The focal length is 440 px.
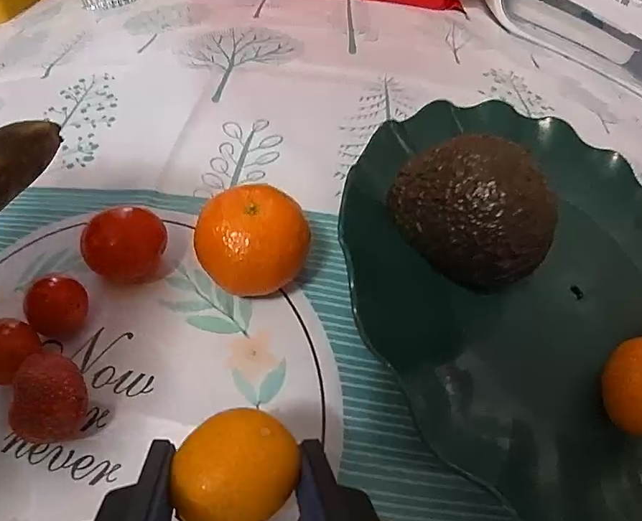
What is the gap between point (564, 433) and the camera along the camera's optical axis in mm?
148

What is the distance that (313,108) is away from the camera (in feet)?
0.869

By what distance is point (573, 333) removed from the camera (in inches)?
6.91

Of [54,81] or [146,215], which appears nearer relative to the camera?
[146,215]

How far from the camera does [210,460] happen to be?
9.3cm

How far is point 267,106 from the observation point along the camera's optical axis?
0.863ft

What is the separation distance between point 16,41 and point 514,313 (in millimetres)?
512

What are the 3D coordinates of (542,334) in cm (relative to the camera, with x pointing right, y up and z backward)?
(9.8, -2.7, -17.4)

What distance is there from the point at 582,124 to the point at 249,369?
330mm

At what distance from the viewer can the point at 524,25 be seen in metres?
0.399

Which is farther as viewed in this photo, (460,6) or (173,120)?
(460,6)

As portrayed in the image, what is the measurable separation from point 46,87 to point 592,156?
1.288ft

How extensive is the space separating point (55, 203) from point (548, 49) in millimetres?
491

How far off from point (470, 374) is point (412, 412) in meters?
0.039

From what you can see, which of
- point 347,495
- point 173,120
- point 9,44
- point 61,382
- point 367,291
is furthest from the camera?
point 9,44

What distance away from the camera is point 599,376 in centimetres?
16.4

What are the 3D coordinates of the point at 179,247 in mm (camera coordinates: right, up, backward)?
(-63, 7, -191)

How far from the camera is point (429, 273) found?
0.591ft

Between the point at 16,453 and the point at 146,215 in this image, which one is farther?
the point at 146,215

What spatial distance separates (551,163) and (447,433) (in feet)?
0.624

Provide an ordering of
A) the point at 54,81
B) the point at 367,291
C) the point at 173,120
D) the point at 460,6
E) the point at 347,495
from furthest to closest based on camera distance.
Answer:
the point at 460,6 → the point at 54,81 → the point at 173,120 → the point at 367,291 → the point at 347,495

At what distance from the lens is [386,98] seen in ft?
0.920

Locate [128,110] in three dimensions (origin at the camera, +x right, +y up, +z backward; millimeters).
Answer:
(-120, 104, -258)
